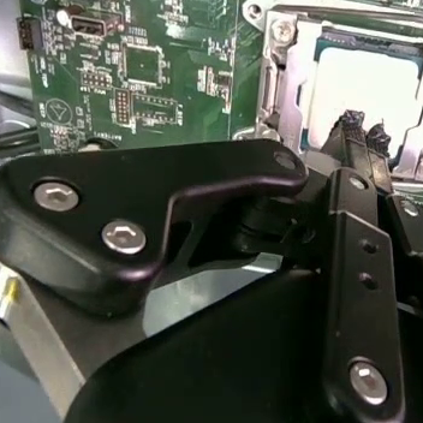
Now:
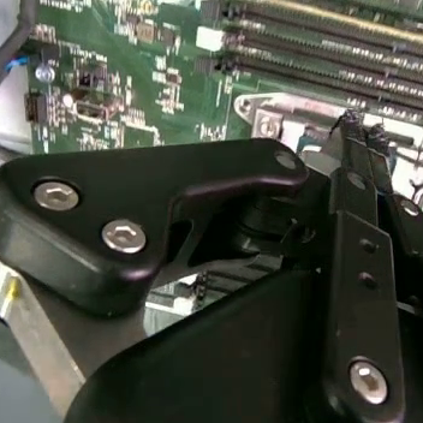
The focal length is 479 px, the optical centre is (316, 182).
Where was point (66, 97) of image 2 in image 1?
[61, 14]
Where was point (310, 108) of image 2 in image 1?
[326, 6]
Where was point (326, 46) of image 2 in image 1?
out of view
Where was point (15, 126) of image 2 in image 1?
[12, 66]
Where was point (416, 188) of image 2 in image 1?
out of view
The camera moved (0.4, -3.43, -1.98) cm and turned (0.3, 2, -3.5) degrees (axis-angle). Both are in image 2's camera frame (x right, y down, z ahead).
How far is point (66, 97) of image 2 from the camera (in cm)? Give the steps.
Match in image 1: (61, 14)
Lens distortion: small
Without the rotation = (61, 14) rotated by (-0.3, -2, 3.5) degrees = (51, -2)
Disparity in y = -2 - 97 = -99 px
Pixels from centre = -2 - 182 = -184 px
Depth = (focal length · move down - pixels from centre · move ahead) / disparity = (479 · (-3.43) - (-184) · (-1.98)) / (-99) = (-1642.97 - 364.32) / (-99) = -2007.29 / (-99) = 20.3 cm
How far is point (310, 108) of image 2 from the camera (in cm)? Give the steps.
Match in image 1: (326, 6)
Lens distortion: small
Without the rotation = (326, 6) rotated by (-0.3, -2, 3.5) degrees = (320, 9)
Disparity in y = 9 - 108 = -99 px
Pixels from centre = 9 - 182 = -173 px
Depth = (focal length · move down - pixels from centre · move ahead) / disparity = (479 · (-3.43) - (-173) · (-1.98)) / (-99) = (-1642.97 - 342.54) / (-99) = -1985.51 / (-99) = 20.1 cm
